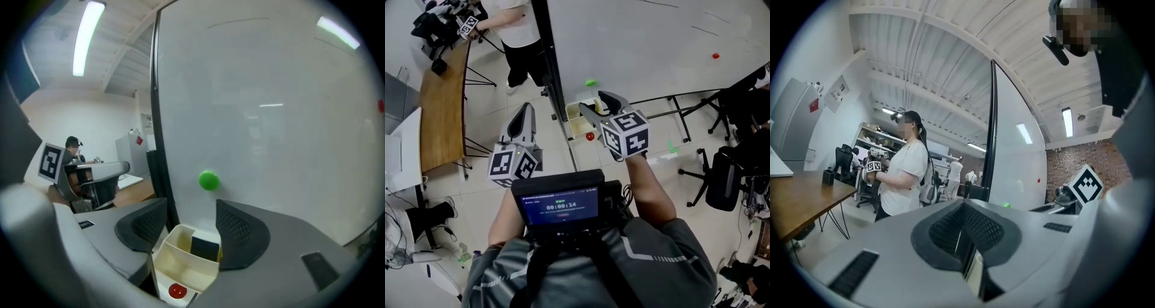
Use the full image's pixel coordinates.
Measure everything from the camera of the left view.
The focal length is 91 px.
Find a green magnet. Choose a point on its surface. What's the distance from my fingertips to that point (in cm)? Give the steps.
Where the fingertips would meet: pixel (186, 196), depth ≈ 10.7 cm
Green magnet: pixel (209, 181), depth ≈ 14.3 cm
Forward = object depth - fingertip depth = 14.3 - 10.7 = 3.6 cm
Right of the fingertips ≈ 3.4 cm
Down from the fingertips ≈ -0.8 cm
Straight-line distance = sqrt(forward^2 + right^2 + down^2) = sqrt(3.6^2 + 3.4^2 + (-0.8)^2) = 5.0 cm
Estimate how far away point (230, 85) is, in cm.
11.0
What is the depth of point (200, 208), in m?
0.164
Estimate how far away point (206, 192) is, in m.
0.153
